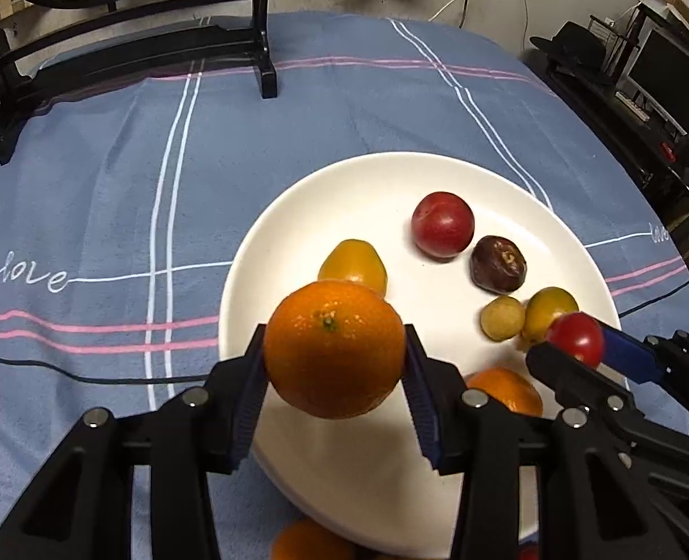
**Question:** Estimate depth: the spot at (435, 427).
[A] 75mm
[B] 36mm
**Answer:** A

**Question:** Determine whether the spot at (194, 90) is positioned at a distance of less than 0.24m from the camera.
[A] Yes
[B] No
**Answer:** B

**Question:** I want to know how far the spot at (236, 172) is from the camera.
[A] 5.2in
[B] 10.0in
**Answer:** B

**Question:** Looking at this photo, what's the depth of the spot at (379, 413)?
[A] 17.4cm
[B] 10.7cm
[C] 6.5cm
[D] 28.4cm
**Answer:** A

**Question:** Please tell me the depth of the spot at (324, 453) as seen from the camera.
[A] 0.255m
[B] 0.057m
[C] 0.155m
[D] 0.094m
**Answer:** C

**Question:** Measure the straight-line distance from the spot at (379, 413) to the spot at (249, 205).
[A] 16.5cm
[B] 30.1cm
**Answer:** A

